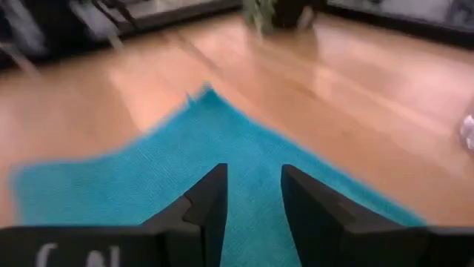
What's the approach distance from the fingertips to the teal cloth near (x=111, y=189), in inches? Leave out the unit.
1.3
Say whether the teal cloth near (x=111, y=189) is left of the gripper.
Yes.
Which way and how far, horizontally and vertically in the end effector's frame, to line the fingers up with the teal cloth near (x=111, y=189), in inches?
left by 3.6, then down by 1.2
